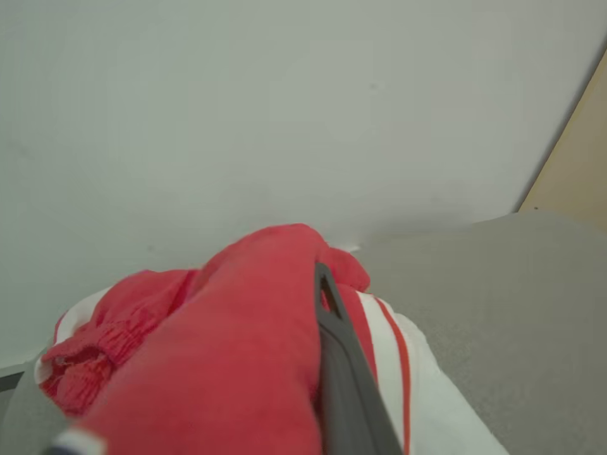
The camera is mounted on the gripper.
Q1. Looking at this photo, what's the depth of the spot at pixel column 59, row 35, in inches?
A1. Approximately 13.4 inches

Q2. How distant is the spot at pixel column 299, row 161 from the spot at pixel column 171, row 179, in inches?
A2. Approximately 8.3 inches

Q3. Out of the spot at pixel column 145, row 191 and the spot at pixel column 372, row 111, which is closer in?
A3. The spot at pixel column 145, row 191

